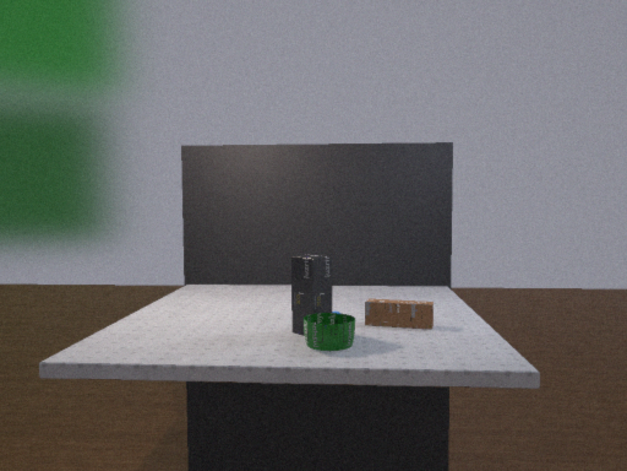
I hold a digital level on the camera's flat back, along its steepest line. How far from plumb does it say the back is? 4°
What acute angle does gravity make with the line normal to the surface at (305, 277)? 90°
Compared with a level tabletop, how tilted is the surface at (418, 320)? 90°
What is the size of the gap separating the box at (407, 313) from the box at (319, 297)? 106 mm
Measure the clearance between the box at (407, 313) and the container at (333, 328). 127 mm
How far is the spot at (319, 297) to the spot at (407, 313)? 218 mm
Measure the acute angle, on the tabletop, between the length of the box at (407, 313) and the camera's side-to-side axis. 15°
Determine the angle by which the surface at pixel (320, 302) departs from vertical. 0°
